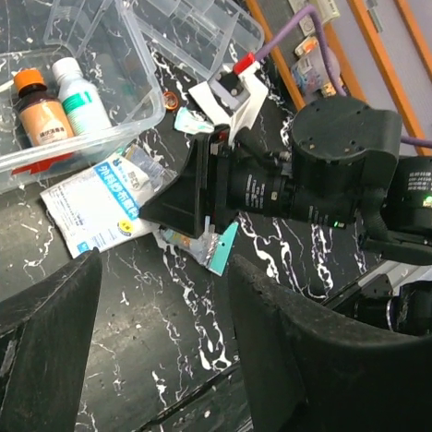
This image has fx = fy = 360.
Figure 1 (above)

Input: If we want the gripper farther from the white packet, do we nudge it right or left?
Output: right
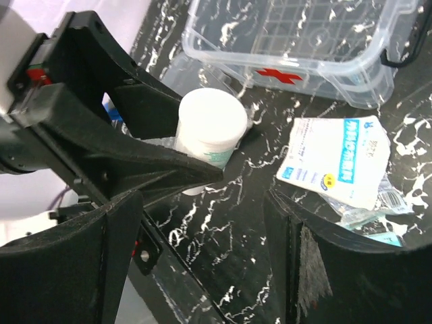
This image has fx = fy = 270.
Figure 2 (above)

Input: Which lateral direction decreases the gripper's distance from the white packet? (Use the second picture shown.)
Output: right
